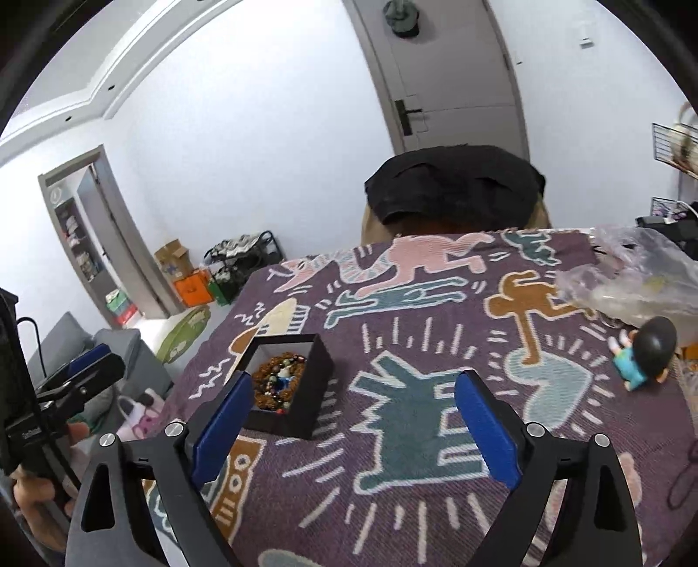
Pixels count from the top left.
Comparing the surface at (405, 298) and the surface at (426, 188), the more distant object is the surface at (426, 188).
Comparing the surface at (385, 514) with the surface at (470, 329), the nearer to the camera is the surface at (385, 514).
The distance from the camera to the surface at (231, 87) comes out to 1.26 m.
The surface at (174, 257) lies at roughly 2.10 m from the camera.
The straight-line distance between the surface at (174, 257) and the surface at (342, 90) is 2.01 m.
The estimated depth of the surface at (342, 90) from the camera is 1.25 m.
